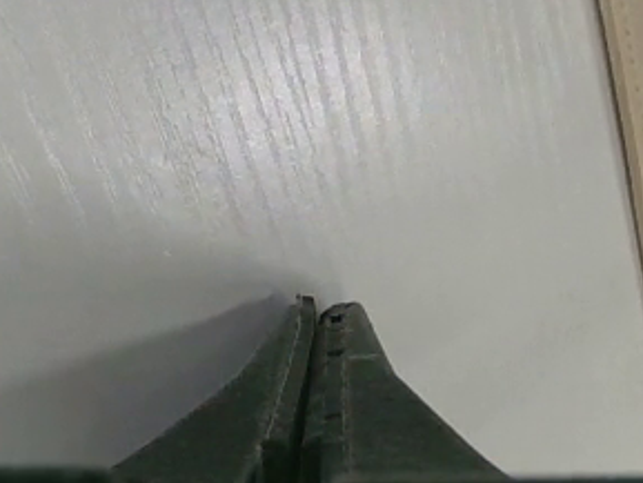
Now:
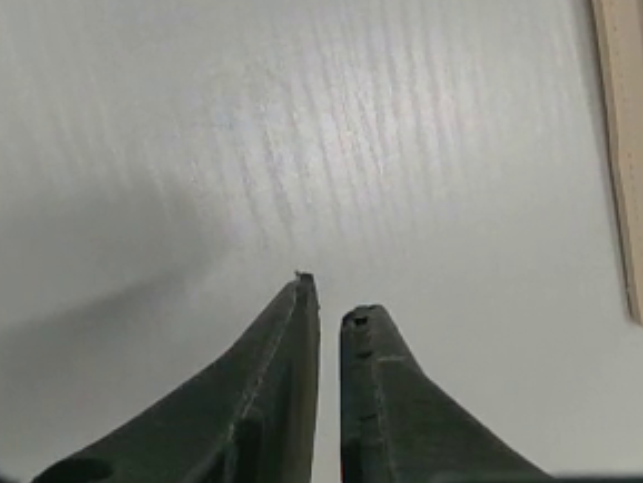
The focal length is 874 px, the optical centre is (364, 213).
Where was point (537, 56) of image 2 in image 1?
[545, 69]
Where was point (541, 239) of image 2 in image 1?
[556, 283]
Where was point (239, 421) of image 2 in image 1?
on the gripper
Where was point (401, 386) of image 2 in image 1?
on the gripper
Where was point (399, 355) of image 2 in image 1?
on the gripper
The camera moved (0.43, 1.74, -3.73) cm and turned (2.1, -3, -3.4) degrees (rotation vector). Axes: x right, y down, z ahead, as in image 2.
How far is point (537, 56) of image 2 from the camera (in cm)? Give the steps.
In image 1: (545, 69)
Lens distortion: small
With the camera's turn undone = (545, 69) rotated by (-2.1, 3, 3.4) degrees = (600, 113)
Disparity in x = 600 − 537 = 63 px
Pixels from centre = 600 − 364 = 236 px
Depth = (focal length × move right − pixels from centre × move ahead) ÷ disparity = (874 × 0.43 − 236 × (-3.73)) ÷ 63 = (375.82 − (-880.28)) ÷ 63 = 1256.1 ÷ 63 = 19.9 cm
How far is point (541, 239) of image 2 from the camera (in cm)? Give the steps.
In image 1: (556, 283)
Lens distortion: small
With the camera's turn undone = (556, 283) rotated by (-2.1, 3, 3.4) degrees = (600, 329)
Disparity in y = 329 − 239 = 90 px
Pixels from centre = 329 − 213 = 116 px
Depth = (focal length × move down − pixels from centre × move ahead) ÷ disparity = (874 × 1.74 − 116 × (-3.73)) ÷ 90 = (1520.76 − (-432.68)) ÷ 90 = 1953.44 ÷ 90 = 21.7 cm
